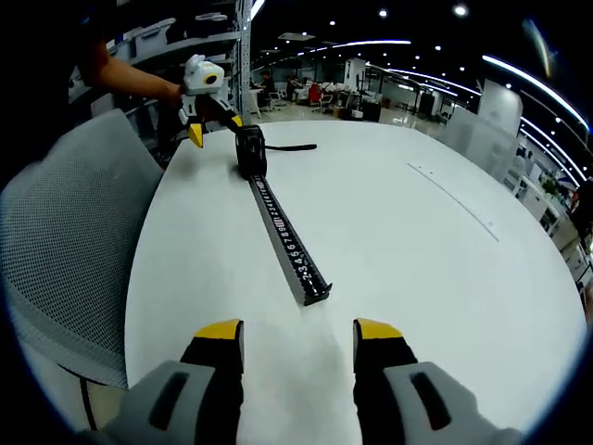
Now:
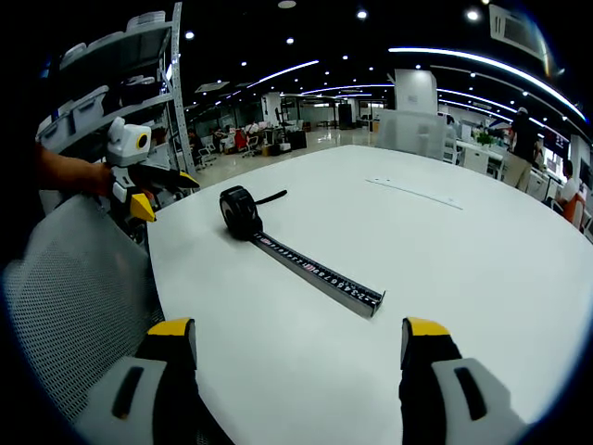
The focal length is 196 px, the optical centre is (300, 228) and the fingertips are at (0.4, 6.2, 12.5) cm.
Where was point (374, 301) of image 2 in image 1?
[316, 290]
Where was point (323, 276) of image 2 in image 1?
[284, 237]
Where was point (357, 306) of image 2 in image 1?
[295, 286]
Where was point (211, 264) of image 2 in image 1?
[203, 192]
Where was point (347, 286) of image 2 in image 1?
[301, 258]
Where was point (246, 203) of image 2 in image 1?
[252, 142]
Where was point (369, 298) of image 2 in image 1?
[313, 283]
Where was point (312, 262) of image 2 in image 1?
[285, 219]
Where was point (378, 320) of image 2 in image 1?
[311, 313]
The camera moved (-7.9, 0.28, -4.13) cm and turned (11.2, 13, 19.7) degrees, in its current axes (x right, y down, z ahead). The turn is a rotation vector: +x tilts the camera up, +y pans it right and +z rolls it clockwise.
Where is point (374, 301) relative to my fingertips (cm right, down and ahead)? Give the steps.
Match in image 1: (316, 290)
Lens distortion: too large to triangulate
Estimated depth ≈ 18.9 cm
Right of the camera ≈ 7.9 cm
Down from the camera ≈ 7.8 cm
From the fingertips = (right, down, depth) - fingertips = (7.9, 7.8, 18.9) - (0.4, 6.2, 12.5) = (7.5, 1.6, 6.4) cm
Between the fingers? no
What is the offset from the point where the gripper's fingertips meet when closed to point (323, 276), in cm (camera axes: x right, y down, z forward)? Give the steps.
Match in image 1: (284, 237)
Lens distortion: small
Corrected for the turn = (284, 237) rotated by (-11.2, -13, -19.7) degrees = (248, 290)
Disparity in x = 248 - 323 = -75 px
Pixels from centre = 248 - 300 = -52 px
Depth = (focal length * move right - pixels from centre * move ahead) / disparity = (196 * (-7.9) - (-52) * (-4.13)) / (-75) = (-1548.4 - 214.76) / (-75) = -1763.16 / (-75) = 23.5 cm
Right of the camera ≈ 2.8 cm
Down from the camera ≈ 5.9 cm
From the fingertips = (right, down, depth) - fingertips = (2.8, 5.9, 23.5) - (0.4, 6.2, 12.5) = (2.4, -0.3, 11.0) cm
Between the fingers? no
